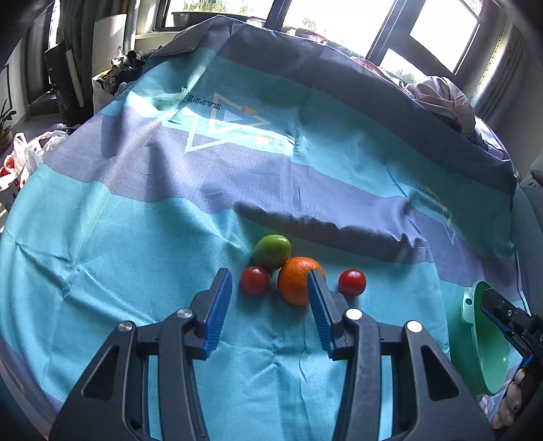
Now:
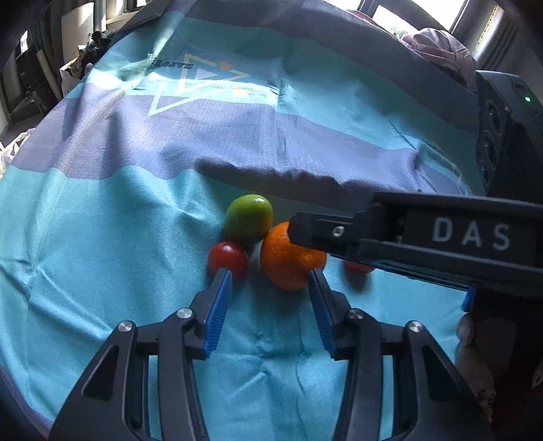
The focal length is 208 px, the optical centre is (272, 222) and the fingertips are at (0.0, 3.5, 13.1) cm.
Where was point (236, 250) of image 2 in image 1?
[262, 272]
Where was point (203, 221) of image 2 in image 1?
[240, 249]
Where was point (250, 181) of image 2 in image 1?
[274, 223]
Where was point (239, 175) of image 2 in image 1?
[267, 218]
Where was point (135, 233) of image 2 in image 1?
[187, 253]
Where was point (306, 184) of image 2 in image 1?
[314, 228]
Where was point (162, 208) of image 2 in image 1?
[212, 237]
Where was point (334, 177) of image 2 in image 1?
[335, 224]
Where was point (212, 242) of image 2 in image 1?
[244, 265]
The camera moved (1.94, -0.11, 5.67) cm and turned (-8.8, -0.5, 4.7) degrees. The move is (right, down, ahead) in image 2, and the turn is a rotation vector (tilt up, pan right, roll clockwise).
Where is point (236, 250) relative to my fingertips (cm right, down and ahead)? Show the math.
In image 1: (262, 272)
Lens distortion: small
Corrected for the turn = (262, 272) rotated by (8.8, 0.5, -4.7) degrees = (267, 240)
Shift in x = 267 − 236 = 31 px
Pixels from centre = 267 − 272 = -5 px
Depth = (focal length × move right − pixels from centre × move ahead) ÷ shift = (208 × 1.94 − (-5) × 5.67) ÷ 31 = (403.52 − (-28.35)) ÷ 31 = 431.87 ÷ 31 = 13.9 cm
Right of the camera = (x − centre x) × depth ÷ focal length = (236 − 272) × 13.9 ÷ 208 = -2.4 cm
Down from the camera = (y − centre y) × depth ÷ focal length = (250 − 222) × 13.9 ÷ 208 = 1.9 cm
Offset = (right, down, depth) − fingertips = (-2.4, 1.9, 13.9) − (0.0, 3.5, 13.1) = (-2.4, -1.6, 0.8) cm
Between the fingers? maybe
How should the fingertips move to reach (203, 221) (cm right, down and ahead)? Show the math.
In image 1: (240, 249)
Lens distortion: small
Corrected for the turn = (240, 249) rotated by (8.8, 0.5, -4.7) degrees = (243, 219)
Shift in x = 243 − 203 = 40 px
Pixels from centre = 243 − 272 = -29 px
Depth = (focal length × move right − pixels from centre × move ahead) ÷ shift = (208 × 1.94 − (-29) × 5.67) ÷ 40 = (403.52 − (-164.43)) ÷ 40 = 567.95 ÷ 40 = 14.2 cm
Right of the camera ≈ -4.9 cm
Down from the camera ≈ -0.1 cm
Offset = (right, down, depth) − fingertips = (-4.9, -0.1, 14.2) − (0.0, 3.5, 13.1) = (-4.9, -3.6, 1.1) cm
Between the fingers? no
